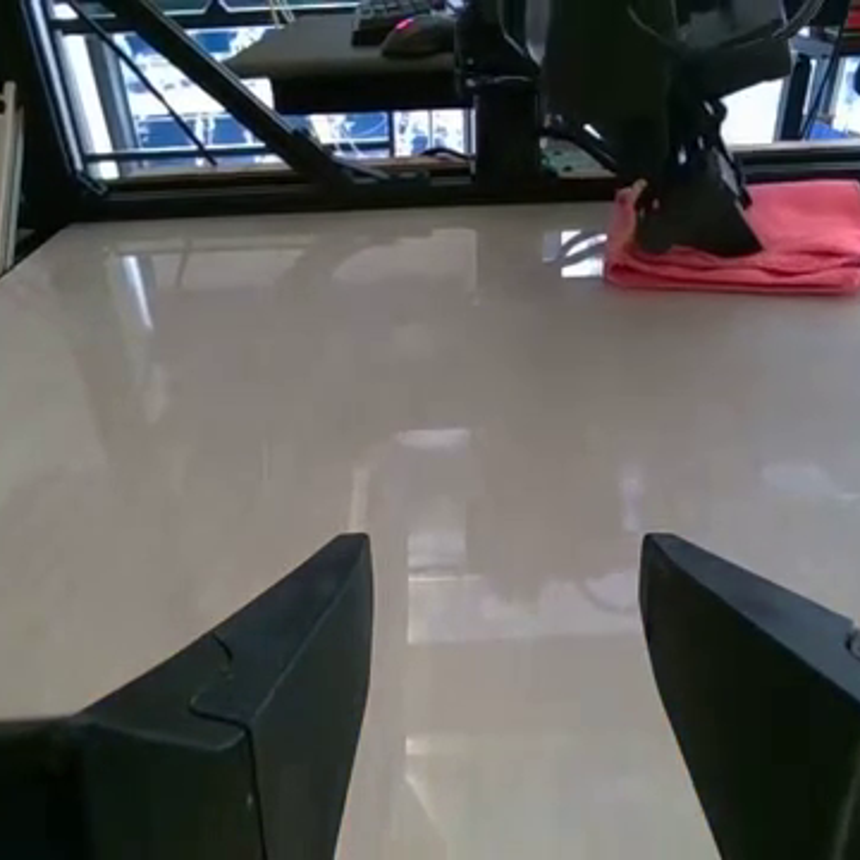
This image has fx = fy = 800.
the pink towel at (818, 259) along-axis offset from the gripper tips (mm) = 373
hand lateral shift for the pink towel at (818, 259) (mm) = right 208
